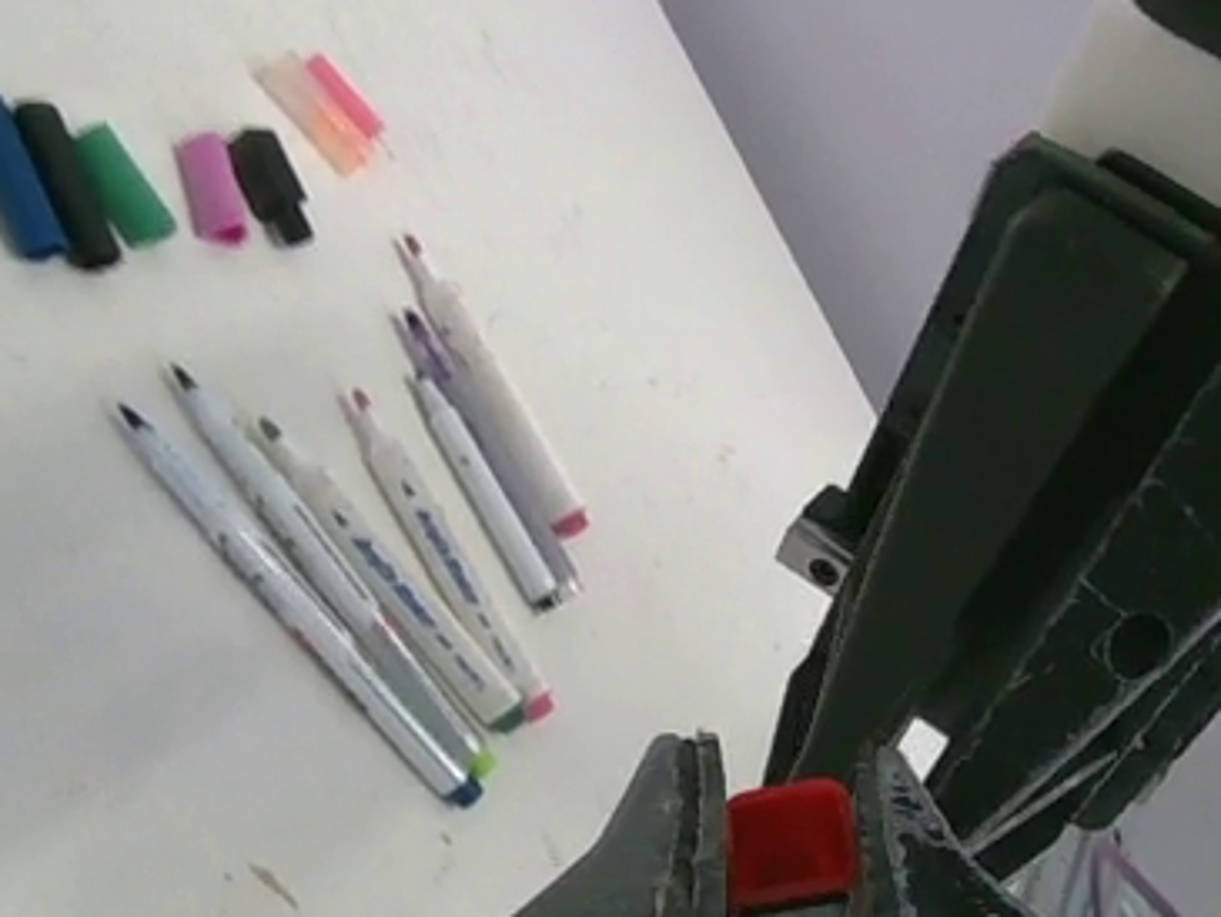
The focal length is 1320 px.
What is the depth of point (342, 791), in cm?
33.8
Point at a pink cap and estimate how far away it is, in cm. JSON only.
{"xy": [202, 162], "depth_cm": 36.5}
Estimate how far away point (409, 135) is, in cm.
46.4
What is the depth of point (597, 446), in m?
0.492
